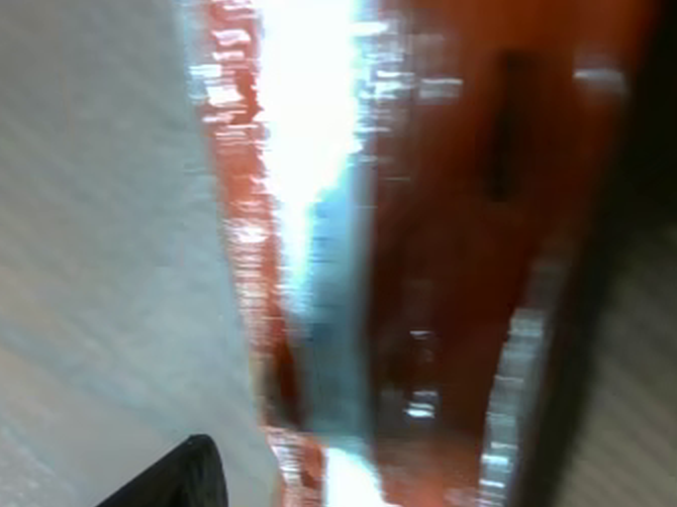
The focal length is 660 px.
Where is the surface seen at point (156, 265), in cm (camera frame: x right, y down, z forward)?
(-3.1, 0.2, 12.1)

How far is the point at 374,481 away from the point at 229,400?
0.051 metres

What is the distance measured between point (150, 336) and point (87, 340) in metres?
0.020

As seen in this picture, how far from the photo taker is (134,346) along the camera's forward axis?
14.0 centimetres

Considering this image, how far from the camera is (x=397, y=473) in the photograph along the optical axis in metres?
0.091

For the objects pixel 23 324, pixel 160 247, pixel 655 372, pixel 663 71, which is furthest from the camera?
pixel 23 324

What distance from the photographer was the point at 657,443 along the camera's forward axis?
3.64 inches

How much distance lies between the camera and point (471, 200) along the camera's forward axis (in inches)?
2.59

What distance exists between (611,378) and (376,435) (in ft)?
0.112

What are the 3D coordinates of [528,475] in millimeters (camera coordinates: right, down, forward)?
(32, 38, 109)

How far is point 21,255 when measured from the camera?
13.9 centimetres

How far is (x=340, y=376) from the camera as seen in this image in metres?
0.083

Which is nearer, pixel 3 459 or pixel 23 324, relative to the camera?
pixel 23 324

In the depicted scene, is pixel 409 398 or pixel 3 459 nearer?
pixel 409 398

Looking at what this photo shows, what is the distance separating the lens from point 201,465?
0.092 m

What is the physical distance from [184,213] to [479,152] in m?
0.060

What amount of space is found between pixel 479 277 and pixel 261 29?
3.4cm

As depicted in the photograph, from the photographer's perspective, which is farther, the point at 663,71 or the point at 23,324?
the point at 23,324

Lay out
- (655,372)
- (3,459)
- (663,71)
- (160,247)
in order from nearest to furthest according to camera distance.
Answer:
(663,71)
(655,372)
(160,247)
(3,459)

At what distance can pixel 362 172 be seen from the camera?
2.63 inches

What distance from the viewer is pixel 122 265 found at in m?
0.126

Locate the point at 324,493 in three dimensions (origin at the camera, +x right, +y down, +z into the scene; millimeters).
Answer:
(-2, 35, 97)

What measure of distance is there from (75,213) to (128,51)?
0.125 feet
